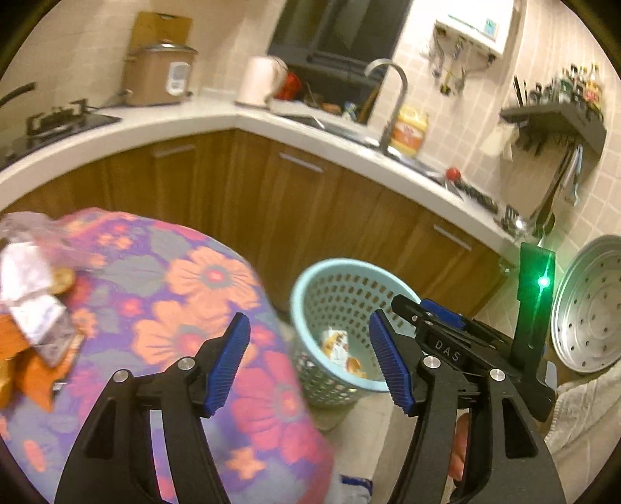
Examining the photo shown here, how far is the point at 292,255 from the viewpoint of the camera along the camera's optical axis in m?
0.880

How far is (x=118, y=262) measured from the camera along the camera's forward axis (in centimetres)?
23.6

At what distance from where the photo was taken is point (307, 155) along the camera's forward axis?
2.185ft

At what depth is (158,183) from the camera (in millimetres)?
534

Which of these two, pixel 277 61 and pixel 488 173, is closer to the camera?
pixel 277 61

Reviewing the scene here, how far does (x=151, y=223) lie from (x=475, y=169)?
1.140 metres

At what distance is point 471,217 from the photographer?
1.800 ft

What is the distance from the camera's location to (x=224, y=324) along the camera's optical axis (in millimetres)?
233

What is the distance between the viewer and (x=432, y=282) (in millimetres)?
711

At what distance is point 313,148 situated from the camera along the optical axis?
25.24 inches

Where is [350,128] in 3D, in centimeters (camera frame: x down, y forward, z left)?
(-64.0, 106.3, -20.1)

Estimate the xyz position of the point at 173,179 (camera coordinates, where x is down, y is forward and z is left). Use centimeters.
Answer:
(-22.2, 58.2, 39.6)

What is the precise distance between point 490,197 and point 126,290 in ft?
4.032

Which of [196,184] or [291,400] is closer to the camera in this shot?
[291,400]

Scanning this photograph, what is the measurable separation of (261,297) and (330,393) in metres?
0.240

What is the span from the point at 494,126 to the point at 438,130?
0.316m

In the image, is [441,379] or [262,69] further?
[262,69]
